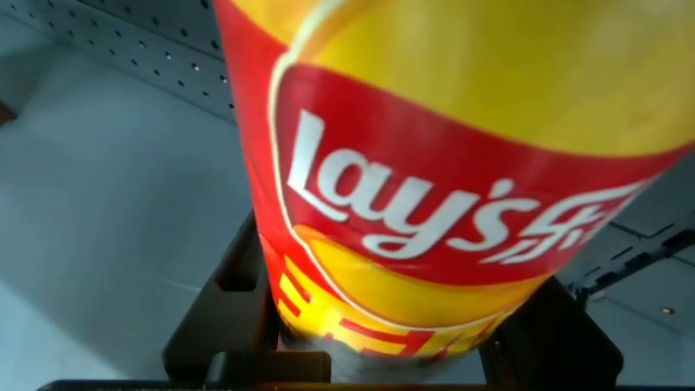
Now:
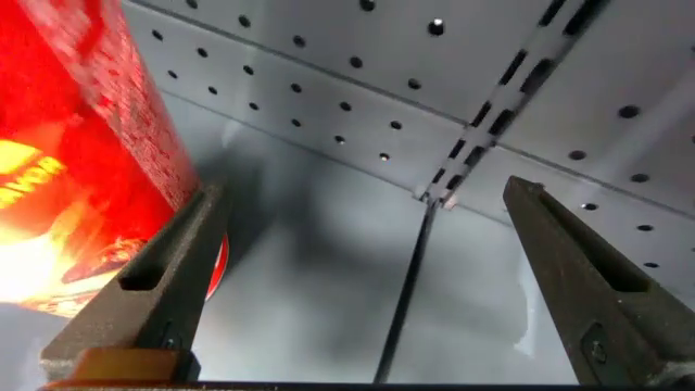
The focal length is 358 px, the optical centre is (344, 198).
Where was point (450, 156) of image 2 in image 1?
[612, 258]
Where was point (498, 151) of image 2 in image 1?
[672, 263]
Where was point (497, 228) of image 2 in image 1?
[648, 326]
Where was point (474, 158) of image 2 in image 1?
[638, 262]
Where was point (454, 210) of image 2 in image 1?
[602, 302]
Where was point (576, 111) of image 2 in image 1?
out of view
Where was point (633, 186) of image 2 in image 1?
out of view
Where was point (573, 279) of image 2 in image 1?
on the gripper
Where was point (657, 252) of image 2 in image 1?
out of view
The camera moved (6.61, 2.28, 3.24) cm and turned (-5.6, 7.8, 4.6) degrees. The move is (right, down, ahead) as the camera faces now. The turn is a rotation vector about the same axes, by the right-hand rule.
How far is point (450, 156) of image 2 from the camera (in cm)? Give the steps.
Match in image 1: (612, 258)
Lens distortion: small
Corrected for the turn = (612, 258) rotated by (5.6, -7.8, -4.6) degrees = (543, 201)
Disparity in x = 543 - 450 = 93 px
Pixels from centre = 543 - 344 = 199 px
Depth = (focal length * move right - pixels from centre * move ahead) / disparity = (358 * 6.61 - 199 * 3.24) / 93 = (2366.38 - 644.76) / 93 = 1721.62 / 93 = 18.5 cm
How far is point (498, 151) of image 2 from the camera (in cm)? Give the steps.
Match in image 1: (672, 263)
Lens distortion: small
Corrected for the turn = (672, 263) rotated by (5.6, -7.8, -4.6) degrees = (592, 201)
Disparity in x = 592 - 498 = 94 px
Pixels from centre = 592 - 344 = 248 px
Depth = (focal length * move right - pixels from centre * move ahead) / disparity = (358 * 6.61 - 248 * 3.24) / 94 = (2366.38 - 803.52) / 94 = 1562.86 / 94 = 16.6 cm
